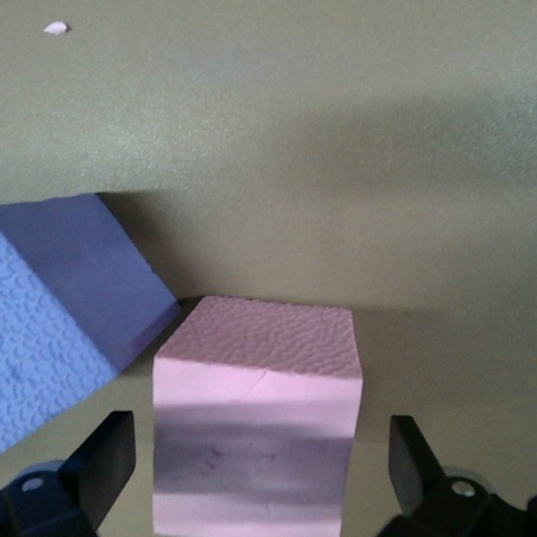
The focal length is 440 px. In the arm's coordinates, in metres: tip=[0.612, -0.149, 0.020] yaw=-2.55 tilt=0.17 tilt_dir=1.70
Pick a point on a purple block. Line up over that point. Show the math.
Purple block: pixel (30, 326)
Spot straight below the gripper: (262, 437)
Offset right in the image ≈ -0.060 m
Offset up in the image ≈ 0.058 m
Image right, in the arm's axes = (cos(yaw), sin(yaw)) = (cos(-2.55), sin(-2.55)) = (-0.830, -0.558)
Image up, in the arm's axes = (-sin(yaw), cos(yaw)) = (0.558, -0.830)
Move = offset right × image right + offset up × image up = -0.060 × (-0.830, -0.558) + 0.058 × (0.558, -0.830) = (0.082, -0.015) m
Target = tip + move = (0.612, -0.149) + (0.082, -0.015) = (0.694, -0.164) m
Distance to move = √(0.082² + (-0.015)²) = 0.083 m
Already lined up (within 0.02 m)? 0.083 ≥ 0.02, so no
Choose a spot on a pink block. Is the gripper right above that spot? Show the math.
Pink block: pixel (257, 369)
Spot straight below the gripper: (262, 437)
Offset right in the image ≈ 0.004 m
Offset up in the image ≈ 0.044 m
Image right, in the arm's axes = (cos(yaw), sin(yaw)) = (cos(-2.55), sin(-2.55)) = (-0.830, -0.558)
Image up, in the arm's axes = (-sin(yaw), cos(yaw)) = (0.558, -0.830)
Move = offset right × image right + offset up × image up = 0.004 × (-0.830, -0.558) + 0.044 × (0.558, -0.830) = (0.021, -0.039) m
Target = tip + move = (0.612, -0.149) + (0.021, -0.039) = (0.633, -0.188) m
Distance to move = √(0.021² + (-0.039)²) = 0.044 m
Lined up (within 0.02 m)? 0.044 ≥ 0.02, so no
